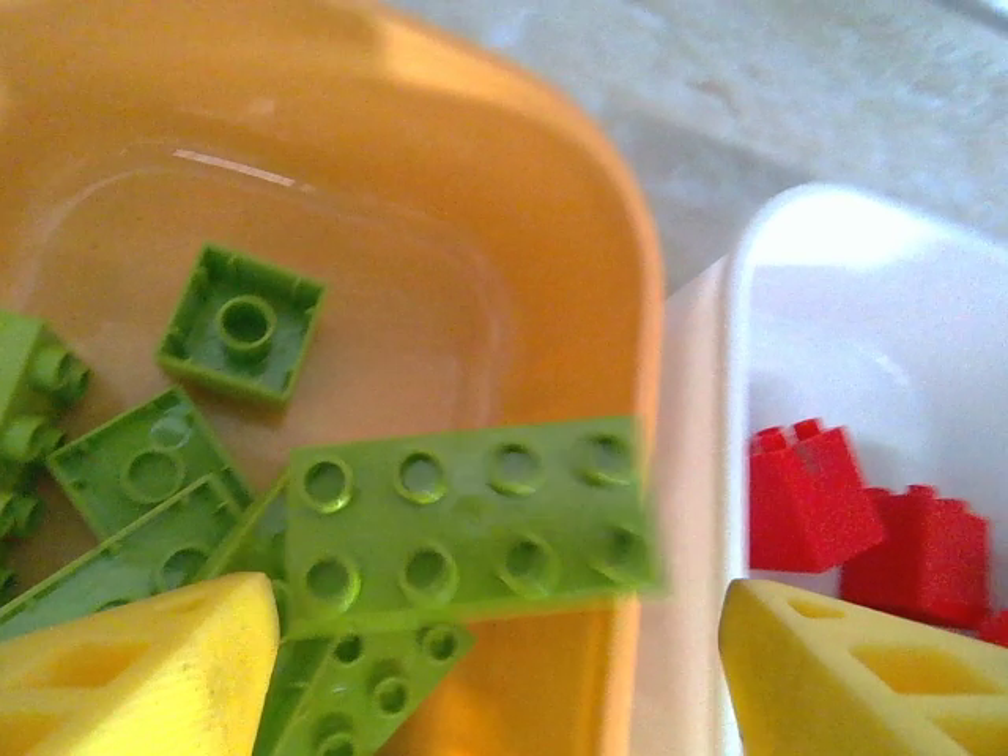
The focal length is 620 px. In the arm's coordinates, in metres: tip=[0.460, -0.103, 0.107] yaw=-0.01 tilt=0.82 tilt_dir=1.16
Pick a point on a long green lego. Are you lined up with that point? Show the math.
Long green lego: at (465, 528)
Spot straight below the gripper: (485, 607)
Gap right in the image ≈ -0.003 m
Gap up in the image ≈ 0.013 m
Image right, in the arm's axes = (cos(yaw), sin(yaw)) = (cos(-0.01), sin(-0.01)) = (1.000, -0.010)
Image up, in the arm's axes = (-sin(yaw), cos(yaw)) = (0.010, 1.000)
Move = gap right × image right + gap up × image up = -0.003 × (1.000, -0.010) + 0.013 × (0.010, 1.000) = (-0.003, 0.013) m
Target = tip + move = (0.460, -0.103) + (-0.003, 0.013) = (0.457, -0.090) m
Distance to move = √((-0.003)² + 0.013²) = 0.013 m
Lined up (within 0.02 m)? 0.013 < 0.02, so yes
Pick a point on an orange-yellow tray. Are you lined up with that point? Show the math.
Orange-yellow tray: at (583, 237)
Spot straight below the gripper: (485, 607)
Gap right in the image ≈ 0.037 m
Gap up in the image ≈ 0.089 m
Image right, in the arm's axes = (cos(yaw), sin(yaw)) = (cos(-0.01), sin(-0.01)) = (1.000, -0.010)
Image up, in the arm's axes = (-sin(yaw), cos(yaw)) = (0.010, 1.000)
Move = gap right × image right + gap up × image up = 0.037 × (1.000, -0.010) + 0.089 × (0.010, 1.000) = (0.038, 0.089) m
Target = tip + move = (0.460, -0.103) + (0.038, 0.089) = (0.498, -0.014) m
Distance to move = √(0.038² + 0.089²) = 0.097 m
Lined up (within 0.02 m)? 0.097 ≥ 0.02, so no
